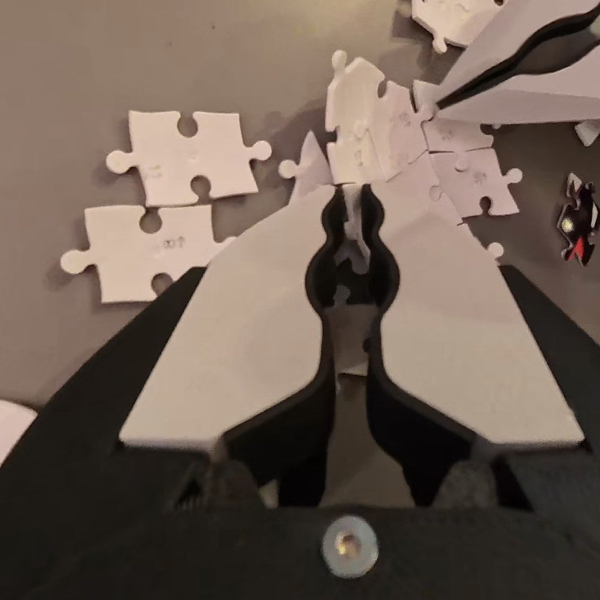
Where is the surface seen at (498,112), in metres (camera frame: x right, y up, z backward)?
(0.062, 0.059, -0.130)

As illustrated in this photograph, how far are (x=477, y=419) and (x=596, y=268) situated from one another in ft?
0.61

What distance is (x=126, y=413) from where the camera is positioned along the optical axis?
0.07 metres

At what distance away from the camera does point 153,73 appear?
12.0 cm

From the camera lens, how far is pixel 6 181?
4.41 inches

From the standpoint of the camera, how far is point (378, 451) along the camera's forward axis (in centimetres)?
16.5

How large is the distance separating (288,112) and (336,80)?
0.064 feet

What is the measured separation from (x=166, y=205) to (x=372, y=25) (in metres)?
0.09

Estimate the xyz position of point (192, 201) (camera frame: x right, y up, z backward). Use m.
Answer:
(-0.029, 0.028, -0.127)

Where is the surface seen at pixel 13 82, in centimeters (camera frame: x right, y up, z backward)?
(-6.6, 5.2, -10.9)

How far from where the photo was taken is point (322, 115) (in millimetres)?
141

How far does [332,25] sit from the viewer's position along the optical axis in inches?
5.41

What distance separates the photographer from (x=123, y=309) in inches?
4.97

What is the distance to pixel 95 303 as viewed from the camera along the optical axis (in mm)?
124

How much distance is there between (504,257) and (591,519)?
0.460 ft

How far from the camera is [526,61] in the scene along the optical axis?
162mm
